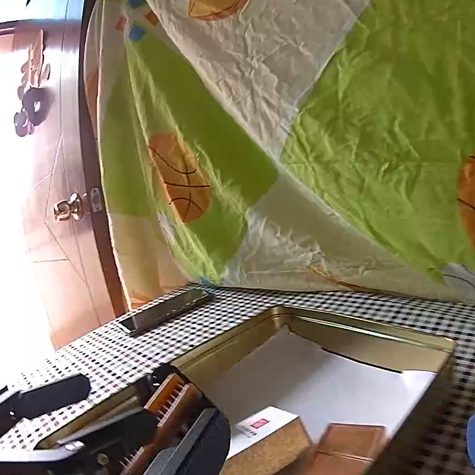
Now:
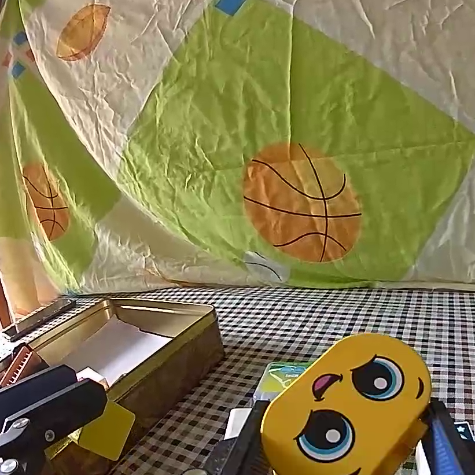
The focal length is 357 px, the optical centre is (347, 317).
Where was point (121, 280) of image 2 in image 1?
[275, 276]
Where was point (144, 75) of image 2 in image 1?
[320, 39]
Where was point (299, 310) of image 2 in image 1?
out of view
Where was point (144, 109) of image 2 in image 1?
[321, 79]
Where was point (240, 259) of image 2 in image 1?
[438, 270]
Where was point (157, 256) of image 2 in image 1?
[328, 254]
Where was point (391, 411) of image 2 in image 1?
out of view
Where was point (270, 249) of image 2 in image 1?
out of view
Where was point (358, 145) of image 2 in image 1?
out of view
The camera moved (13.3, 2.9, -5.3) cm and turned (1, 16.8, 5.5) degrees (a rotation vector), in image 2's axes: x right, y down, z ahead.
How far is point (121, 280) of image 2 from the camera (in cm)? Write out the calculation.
Match in image 1: (275, 276)
Lens distortion: too large to triangulate
Estimated depth ≈ 53.1 cm
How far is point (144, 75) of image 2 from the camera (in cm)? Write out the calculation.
Match in image 1: (320, 39)
Lens distortion: too large to triangulate
Estimated depth ≈ 36.4 cm
